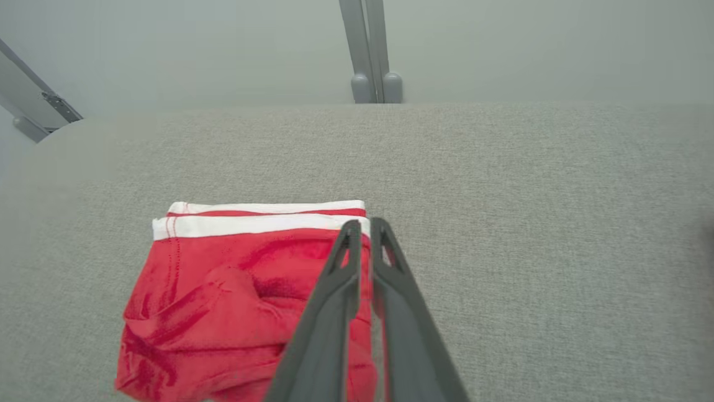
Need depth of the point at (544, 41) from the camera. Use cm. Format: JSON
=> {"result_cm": 52.0}
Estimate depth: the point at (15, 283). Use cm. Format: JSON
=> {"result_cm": 29.5}
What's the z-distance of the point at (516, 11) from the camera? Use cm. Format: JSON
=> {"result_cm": 49.3}
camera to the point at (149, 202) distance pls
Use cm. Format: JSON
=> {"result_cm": 32.5}
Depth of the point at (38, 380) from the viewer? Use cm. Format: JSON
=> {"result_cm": 23.3}
